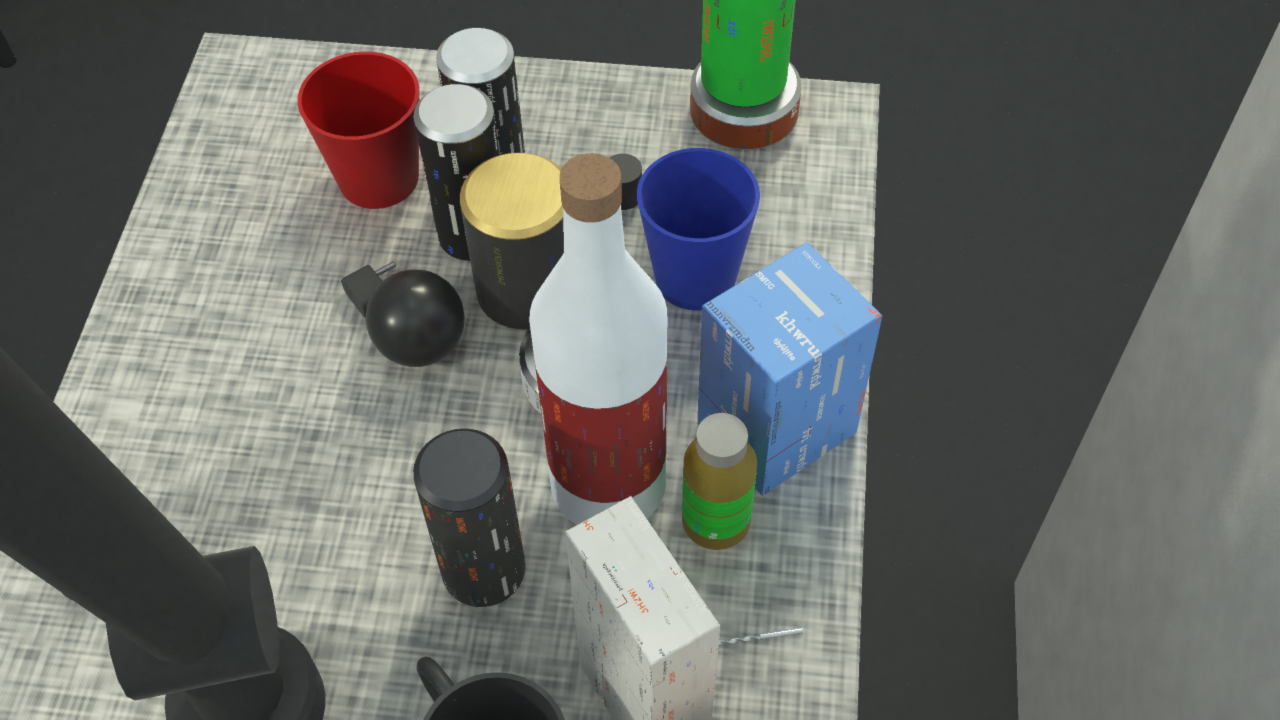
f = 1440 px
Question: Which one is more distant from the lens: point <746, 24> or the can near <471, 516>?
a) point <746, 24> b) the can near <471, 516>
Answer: a) point <746, 24>

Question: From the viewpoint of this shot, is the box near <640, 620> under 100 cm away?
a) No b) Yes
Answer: b) Yes

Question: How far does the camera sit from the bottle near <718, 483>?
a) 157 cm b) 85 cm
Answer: b) 85 cm

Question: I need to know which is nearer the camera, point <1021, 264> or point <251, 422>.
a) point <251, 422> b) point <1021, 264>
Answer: a) point <251, 422>

